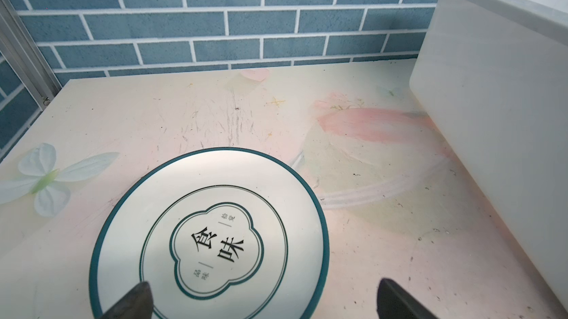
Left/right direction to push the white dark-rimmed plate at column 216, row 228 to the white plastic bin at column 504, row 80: right.
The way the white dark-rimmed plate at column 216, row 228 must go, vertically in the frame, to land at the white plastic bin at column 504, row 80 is up.
